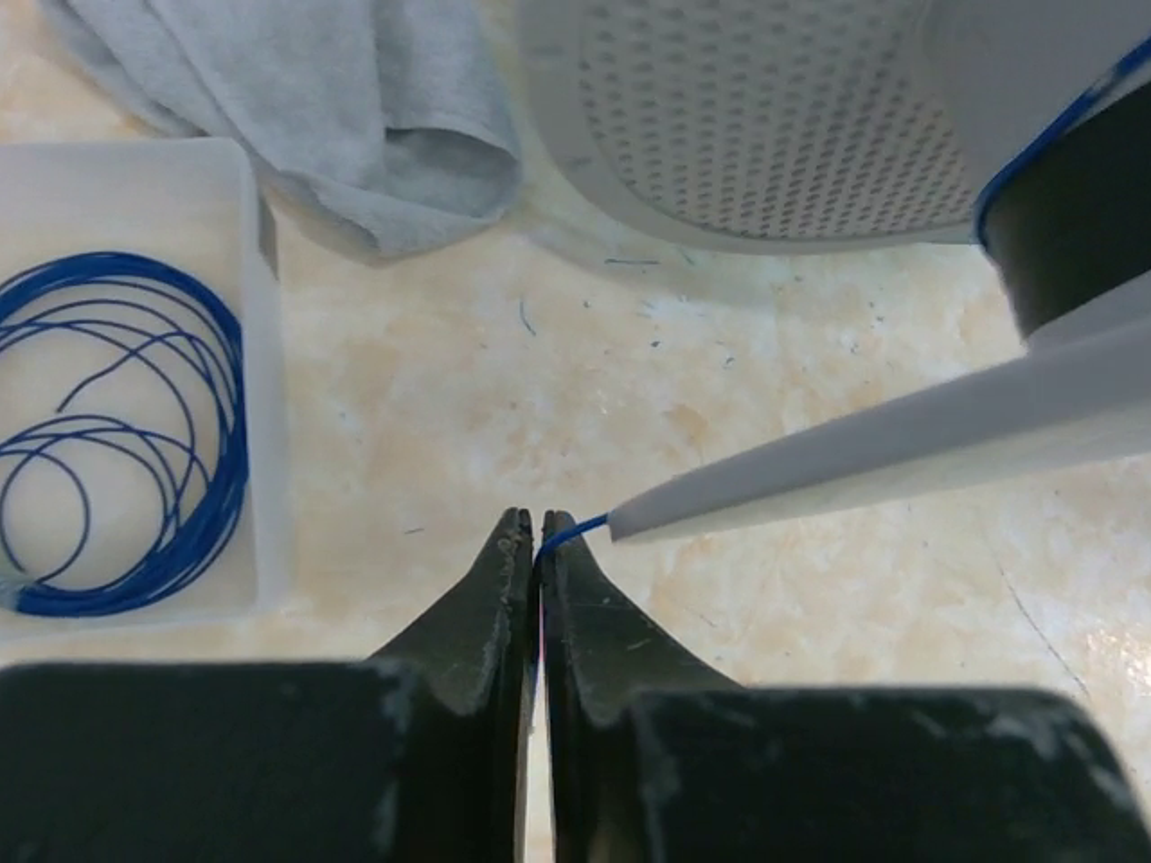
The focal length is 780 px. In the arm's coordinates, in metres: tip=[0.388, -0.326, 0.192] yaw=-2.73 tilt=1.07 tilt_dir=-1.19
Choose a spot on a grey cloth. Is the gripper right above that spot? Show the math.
Grey cloth: pixel (353, 85)
Spot straight below the gripper: (516, 564)
Error right in the image: about -0.069 m
Error up in the image: about 0.192 m
Image right, in the arm's axes = (cos(yaw), sin(yaw)) = (cos(-2.73), sin(-2.73)) = (-0.916, -0.400)
Image up, in the arm's axes = (-sin(yaw), cos(yaw)) = (0.400, -0.916)
Move = error right * image right + error up * image up = -0.069 * (-0.916, -0.400) + 0.192 * (0.400, -0.916) = (0.140, -0.148) m
New position = tip + move = (0.388, -0.326) + (0.140, -0.148) = (0.528, -0.474) m
Distance to move = sqrt(0.140^2 + (-0.148)^2) = 0.204 m
Lined up (within 0.02 m)? 0.204 >= 0.02, so no
